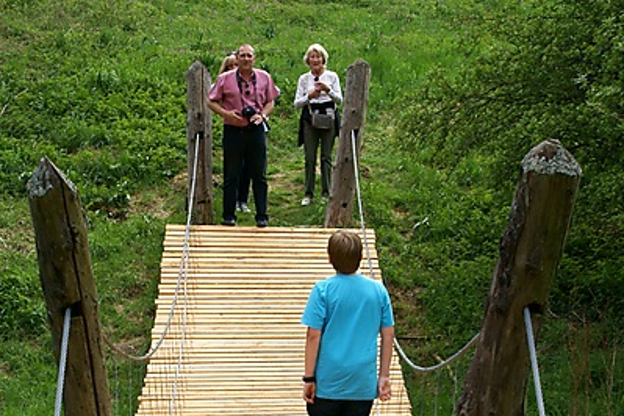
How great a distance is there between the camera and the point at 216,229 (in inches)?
459

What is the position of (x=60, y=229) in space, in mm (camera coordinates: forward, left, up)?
(5310, 956, -80)

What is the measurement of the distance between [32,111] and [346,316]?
33.3ft

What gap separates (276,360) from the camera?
948 cm

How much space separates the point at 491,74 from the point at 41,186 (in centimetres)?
746

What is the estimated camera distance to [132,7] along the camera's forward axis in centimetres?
1924

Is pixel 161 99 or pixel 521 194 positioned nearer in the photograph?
pixel 521 194

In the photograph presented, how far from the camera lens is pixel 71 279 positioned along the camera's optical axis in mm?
5399

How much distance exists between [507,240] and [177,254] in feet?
20.3

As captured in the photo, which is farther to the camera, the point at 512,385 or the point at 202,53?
the point at 202,53

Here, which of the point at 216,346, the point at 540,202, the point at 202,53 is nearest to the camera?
the point at 540,202

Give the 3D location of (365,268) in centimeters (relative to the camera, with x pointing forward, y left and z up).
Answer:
(1094, -42, -47)

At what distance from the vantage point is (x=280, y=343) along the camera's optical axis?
977 centimetres

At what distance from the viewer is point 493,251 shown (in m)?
13.2

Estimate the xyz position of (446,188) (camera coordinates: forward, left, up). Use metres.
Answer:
(14.71, -1.41, 0.20)

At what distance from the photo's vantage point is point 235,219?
12326 mm

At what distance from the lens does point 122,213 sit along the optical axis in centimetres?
1389

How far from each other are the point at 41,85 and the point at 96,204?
2.93m

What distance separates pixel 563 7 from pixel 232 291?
148 inches

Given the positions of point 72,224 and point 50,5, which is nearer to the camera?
point 72,224

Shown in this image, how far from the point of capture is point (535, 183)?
17.1 ft

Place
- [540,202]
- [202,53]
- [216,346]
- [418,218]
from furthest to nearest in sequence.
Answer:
[202,53] → [418,218] → [216,346] → [540,202]

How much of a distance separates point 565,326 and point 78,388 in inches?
285
